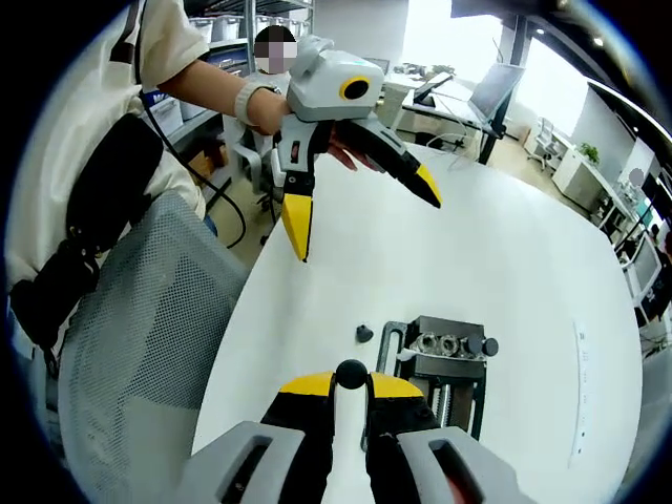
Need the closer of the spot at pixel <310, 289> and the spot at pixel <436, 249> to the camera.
The spot at pixel <310, 289>
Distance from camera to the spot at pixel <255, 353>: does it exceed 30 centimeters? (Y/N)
N
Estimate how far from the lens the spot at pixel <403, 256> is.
About 30.7 centimeters
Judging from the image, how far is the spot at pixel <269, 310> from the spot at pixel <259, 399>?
About 10.7 centimeters
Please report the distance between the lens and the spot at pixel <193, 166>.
About 113.1 centimeters
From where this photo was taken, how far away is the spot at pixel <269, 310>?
About 25.4 centimeters
